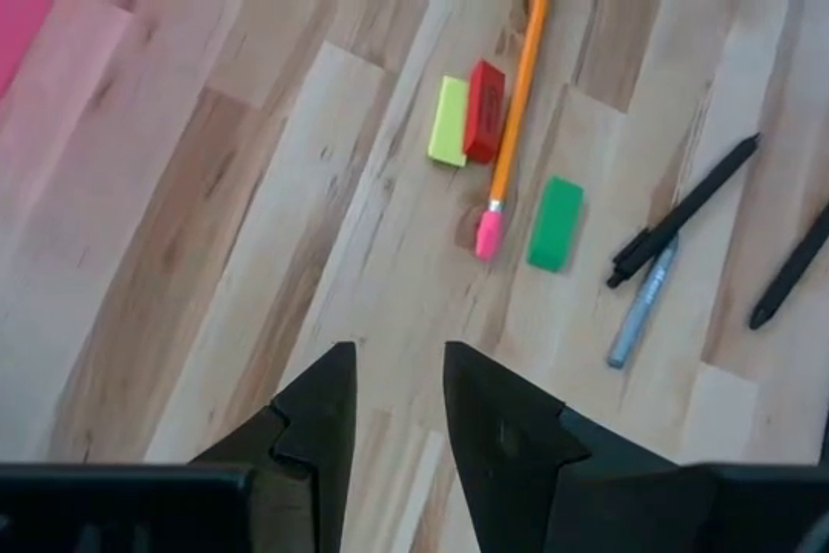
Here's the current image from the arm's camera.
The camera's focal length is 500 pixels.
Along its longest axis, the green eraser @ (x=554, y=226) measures five centimetres.
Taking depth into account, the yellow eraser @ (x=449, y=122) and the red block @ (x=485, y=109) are two centimetres apart.
